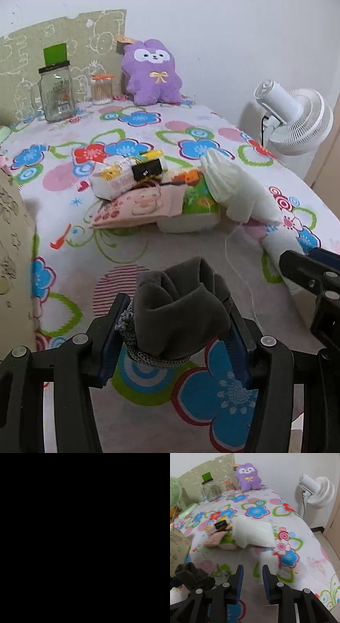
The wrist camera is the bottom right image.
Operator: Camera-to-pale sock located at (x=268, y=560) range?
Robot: 167 mm.
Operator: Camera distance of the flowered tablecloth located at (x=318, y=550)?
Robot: 161 mm.
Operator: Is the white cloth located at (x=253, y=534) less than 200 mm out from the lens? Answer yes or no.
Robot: Yes.
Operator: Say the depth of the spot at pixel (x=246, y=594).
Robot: 128 mm.
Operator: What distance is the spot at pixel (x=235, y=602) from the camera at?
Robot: 61 mm.
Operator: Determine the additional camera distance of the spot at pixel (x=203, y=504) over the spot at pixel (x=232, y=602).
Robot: 410 mm.
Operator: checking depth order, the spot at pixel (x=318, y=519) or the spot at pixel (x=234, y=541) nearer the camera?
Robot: The spot at pixel (x=234, y=541).
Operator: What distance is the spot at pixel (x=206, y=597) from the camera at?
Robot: 56 mm.
